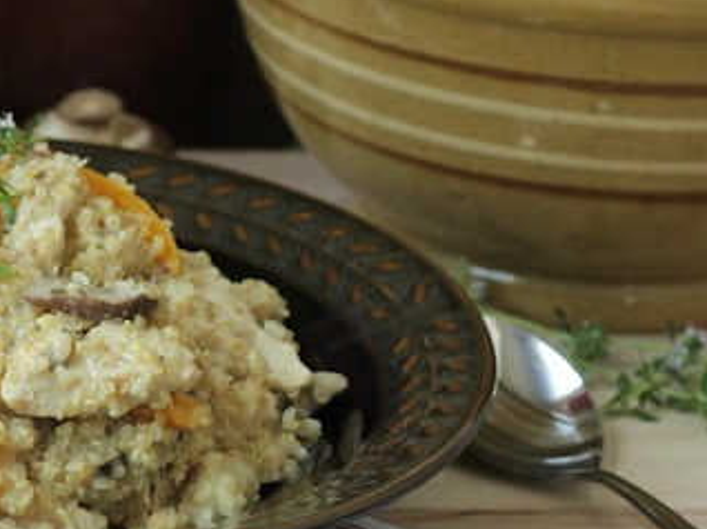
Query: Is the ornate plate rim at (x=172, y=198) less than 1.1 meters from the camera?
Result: yes
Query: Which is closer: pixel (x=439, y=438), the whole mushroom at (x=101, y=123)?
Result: pixel (x=439, y=438)
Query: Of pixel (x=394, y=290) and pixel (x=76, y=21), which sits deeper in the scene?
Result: pixel (x=76, y=21)
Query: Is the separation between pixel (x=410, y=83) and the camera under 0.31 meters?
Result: no
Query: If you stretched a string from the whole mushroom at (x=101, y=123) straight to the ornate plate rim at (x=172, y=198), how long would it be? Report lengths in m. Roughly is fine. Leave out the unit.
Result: 0.11
